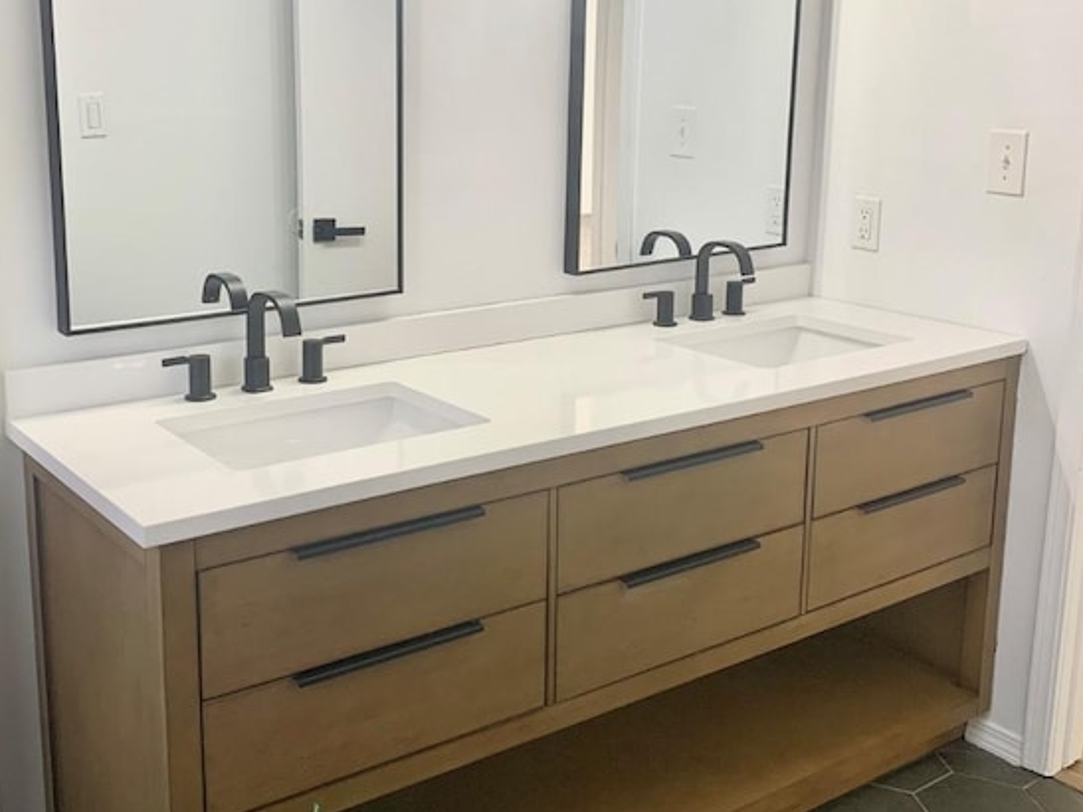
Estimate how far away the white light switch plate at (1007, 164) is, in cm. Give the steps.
Opposite edges: (1012, 129), (1007, 197)
Real size ≈ 13.0 cm
Size in pixels = √((1012 − 1007)² + (197 − 129)²) = 68 px
Focal length ≈ 1310 px
Distance from the camera = focal length × real size ÷ size in pixels = 1310 × 13.0 ÷ 68 = 250.4 cm
